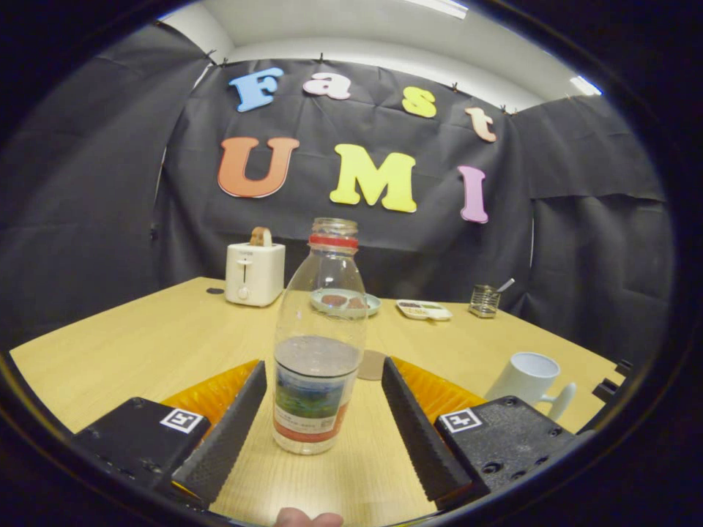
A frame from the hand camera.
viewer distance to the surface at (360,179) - 33.8 inches
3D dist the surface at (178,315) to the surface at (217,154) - 29.0 inches
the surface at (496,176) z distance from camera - 38.8 inches
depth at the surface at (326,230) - 5.9 inches
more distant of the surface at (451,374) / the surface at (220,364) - the surface at (451,374)
